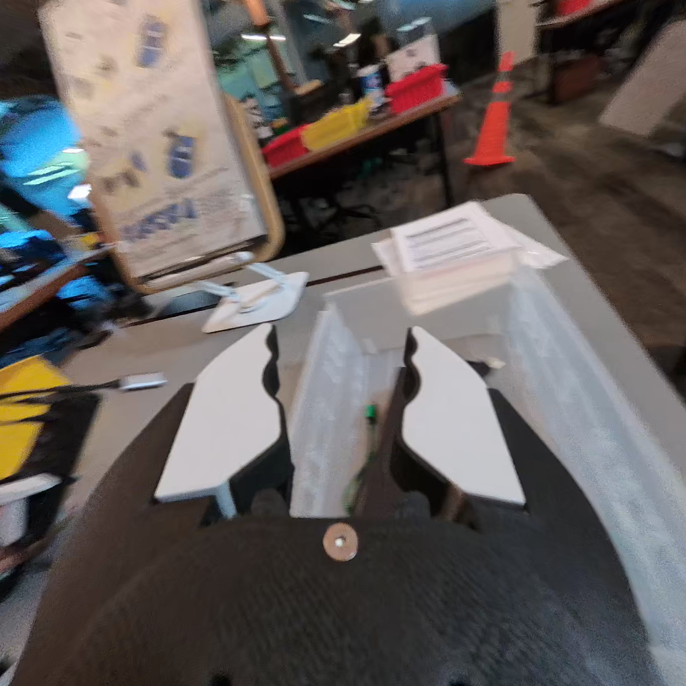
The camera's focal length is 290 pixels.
Prompt: Which is the more distant of the spot at pixel (346,16) and the spot at pixel (162,421)?
Response: The spot at pixel (346,16).

Prompt: Of the spot at pixel (41,261) and the spot at pixel (294,185), which has the smaller depth?
Response: The spot at pixel (294,185).

Prompt: Find the depth of the spot at pixel (419,165).
Response: Approx. 3.30 m.

